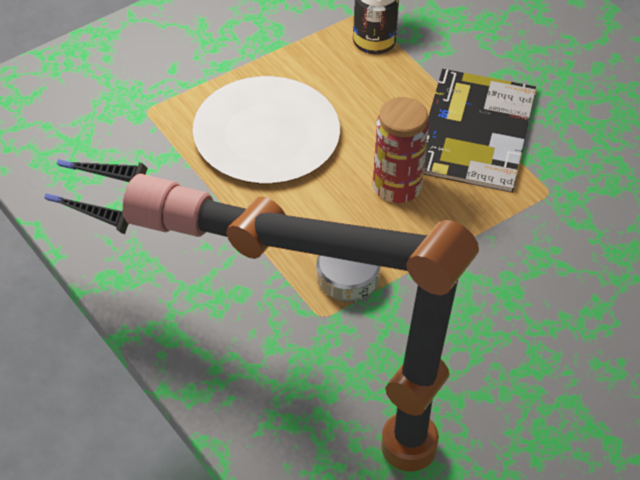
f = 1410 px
d(the book at x=477, y=129, the can at x=346, y=278) = 0.36 m
estimated 3D distance, the plate at x=266, y=129 to the jar at x=400, y=149 = 0.25 m
sensor-to-plate at x=266, y=129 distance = 2.05 m
the jar at x=400, y=149 distance from lens = 1.88 m
the surface at x=632, y=127 camera range = 2.08 m
the can at x=346, y=278 vs the surface at x=421, y=352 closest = the surface at x=421, y=352
